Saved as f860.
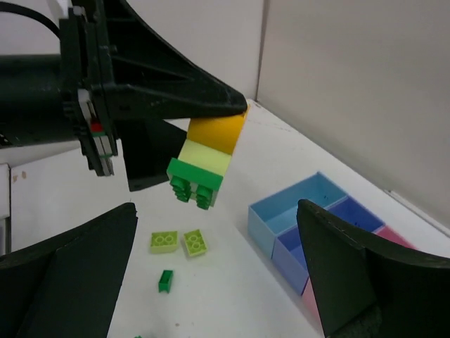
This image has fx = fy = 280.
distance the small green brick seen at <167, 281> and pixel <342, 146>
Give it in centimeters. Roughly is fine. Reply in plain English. The vector from the small green brick seen at <167, 281> to pixel <342, 146> has a length of 54 cm.
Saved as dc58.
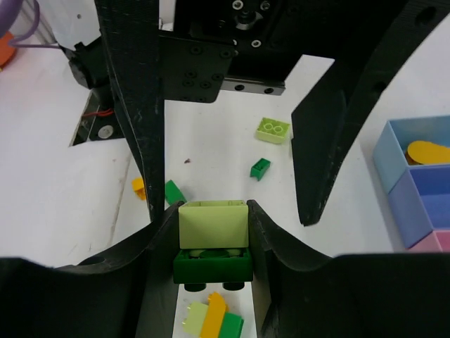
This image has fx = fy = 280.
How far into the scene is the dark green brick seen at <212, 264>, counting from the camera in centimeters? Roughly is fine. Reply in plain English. Along the camera's viewing axis, the dark green brick seen at <212, 264> is 11 cm out.
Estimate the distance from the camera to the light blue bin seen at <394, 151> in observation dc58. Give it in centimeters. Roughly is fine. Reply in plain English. From the look of it, the light blue bin seen at <394, 151> in observation dc58 is 34 cm from the camera.
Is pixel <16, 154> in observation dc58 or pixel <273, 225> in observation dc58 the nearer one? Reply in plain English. Of pixel <16, 154> in observation dc58 and pixel <273, 225> in observation dc58, the lower depth value goes to pixel <273, 225> in observation dc58.
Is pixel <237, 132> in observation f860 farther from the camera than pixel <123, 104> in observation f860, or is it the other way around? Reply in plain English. Between pixel <237, 132> in observation f860 and pixel <123, 104> in observation f860, the greater distance from the camera belongs to pixel <237, 132> in observation f860.
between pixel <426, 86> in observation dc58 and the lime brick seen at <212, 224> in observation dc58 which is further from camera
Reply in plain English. Depth comparison of pixel <426, 86> in observation dc58 and the lime brick seen at <212, 224> in observation dc58: the farther is pixel <426, 86> in observation dc58.
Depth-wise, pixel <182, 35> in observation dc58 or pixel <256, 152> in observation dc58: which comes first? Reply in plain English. Depth-wise, of pixel <182, 35> in observation dc58 and pixel <256, 152> in observation dc58, the nearer is pixel <182, 35> in observation dc58.
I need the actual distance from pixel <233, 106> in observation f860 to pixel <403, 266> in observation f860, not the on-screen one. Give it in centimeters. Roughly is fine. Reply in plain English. Measured in 3D, the distance from pixel <233, 106> in observation f860 to pixel <403, 266> in observation f860 is 12 cm.
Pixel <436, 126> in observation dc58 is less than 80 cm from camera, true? yes
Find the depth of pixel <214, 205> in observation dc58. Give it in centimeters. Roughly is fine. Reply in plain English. From where the picture was taken, pixel <214, 205> in observation dc58 is about 14 cm away.
